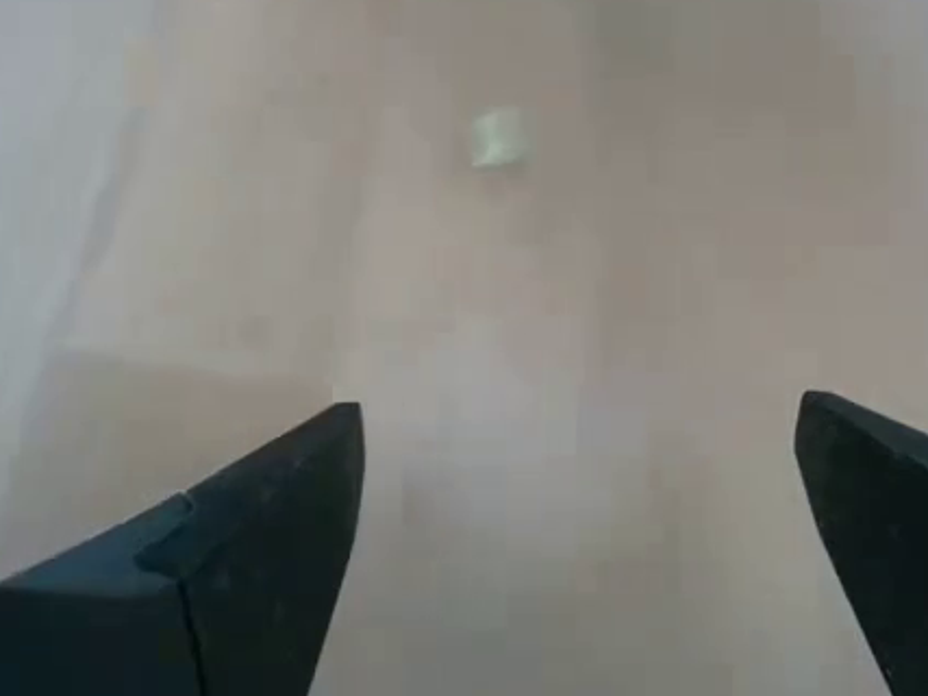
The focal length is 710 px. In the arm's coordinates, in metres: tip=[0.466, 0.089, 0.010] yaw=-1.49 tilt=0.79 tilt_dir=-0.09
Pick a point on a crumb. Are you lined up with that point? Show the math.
Crumb: at (500, 140)
Spot straight below the gripper: (563, 459)
Offset right in the picture ≈ -0.011 m
Offset up in the picture ≈ 0.063 m
Picture right, in the arm's axes = (cos(yaw), sin(yaw)) = (cos(-1.49), sin(-1.49)) = (0.081, -0.997)
Picture up, in the arm's axes = (-sin(yaw), cos(yaw)) = (0.997, 0.081)
Move = offset right * picture right + offset up * picture up = -0.011 * (0.081, -0.997) + 0.063 * (0.997, 0.081) = (0.062, 0.016) m
Goal = tip + move = (0.466, 0.089) + (0.062, 0.016) = (0.528, 0.105) m
Distance to move = sqrt(0.062^2 + 0.016^2) = 0.064 m
Lined up (within 0.02 m)? 0.064 >= 0.02, so no
